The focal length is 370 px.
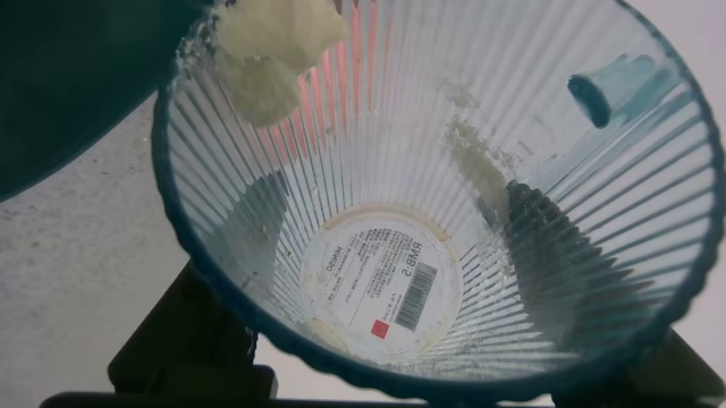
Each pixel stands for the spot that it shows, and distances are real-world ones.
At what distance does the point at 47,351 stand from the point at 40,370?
2.8cm

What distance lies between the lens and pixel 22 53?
9.9 cm

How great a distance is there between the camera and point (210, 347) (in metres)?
0.074

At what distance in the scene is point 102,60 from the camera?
10.9 centimetres

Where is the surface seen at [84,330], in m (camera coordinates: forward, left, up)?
(0.372, 0.282, -0.125)

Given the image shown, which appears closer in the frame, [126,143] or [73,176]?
[73,176]

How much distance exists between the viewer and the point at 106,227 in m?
0.294

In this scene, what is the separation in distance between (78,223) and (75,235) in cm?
1.1

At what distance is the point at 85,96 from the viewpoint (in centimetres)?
10.6

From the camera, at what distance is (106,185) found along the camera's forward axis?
262 mm

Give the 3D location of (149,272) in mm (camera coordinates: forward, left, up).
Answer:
(429, 248, -76)

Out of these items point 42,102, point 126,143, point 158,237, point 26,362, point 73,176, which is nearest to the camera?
point 42,102

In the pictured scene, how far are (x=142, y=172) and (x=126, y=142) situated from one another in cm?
4.7

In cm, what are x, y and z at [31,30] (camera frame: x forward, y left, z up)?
(10.1, 9.1, 4.9)

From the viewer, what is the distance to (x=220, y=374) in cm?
6.5

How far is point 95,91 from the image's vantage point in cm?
10.7

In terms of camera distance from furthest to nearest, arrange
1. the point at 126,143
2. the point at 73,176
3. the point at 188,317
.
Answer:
the point at 126,143 > the point at 73,176 > the point at 188,317

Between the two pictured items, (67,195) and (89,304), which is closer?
(67,195)

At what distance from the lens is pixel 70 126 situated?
0.103 meters

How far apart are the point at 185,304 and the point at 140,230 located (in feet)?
1.049

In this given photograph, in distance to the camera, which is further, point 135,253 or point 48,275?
point 135,253

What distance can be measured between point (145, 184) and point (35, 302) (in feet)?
0.379
